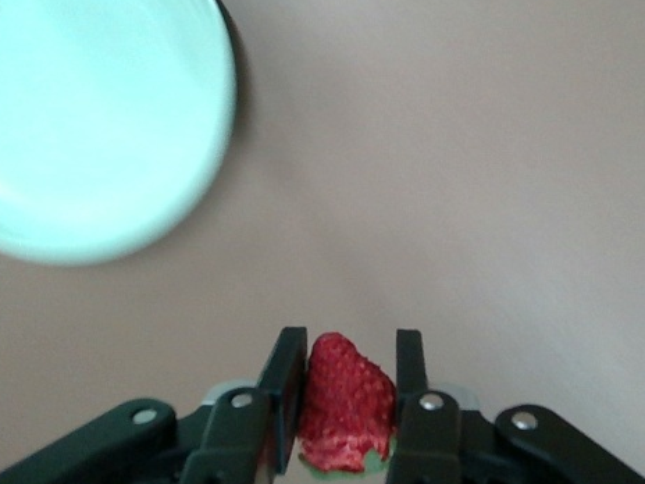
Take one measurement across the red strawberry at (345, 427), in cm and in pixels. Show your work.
Real size ≈ 3.0 cm
Endpoints: (339, 470), (358, 352)
Size in the image = √((358 − 339)² + (470 − 352)²) = 120 px
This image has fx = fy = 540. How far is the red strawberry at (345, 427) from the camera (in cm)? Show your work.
Depth = focal length × real size ÷ size in the image = 540 × 3.0 ÷ 120 = 13.5 cm
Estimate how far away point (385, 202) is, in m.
0.315
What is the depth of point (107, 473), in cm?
9.7
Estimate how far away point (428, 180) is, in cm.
31.3
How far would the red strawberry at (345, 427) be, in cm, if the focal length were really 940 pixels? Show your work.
Depth = focal length × real size ÷ size in the image = 940 × 3.0 ÷ 120 = 23.5 cm
